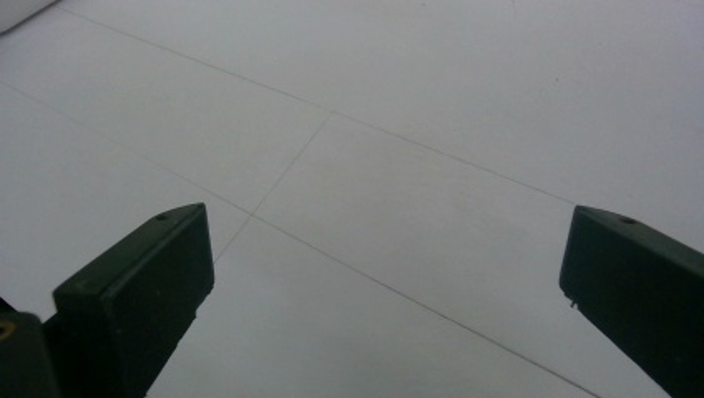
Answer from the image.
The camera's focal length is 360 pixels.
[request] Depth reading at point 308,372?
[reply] 6.8 inches
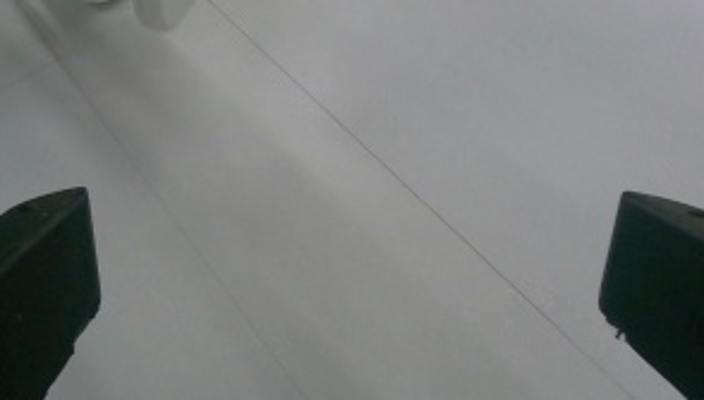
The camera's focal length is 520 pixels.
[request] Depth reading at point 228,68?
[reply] 11.0 inches
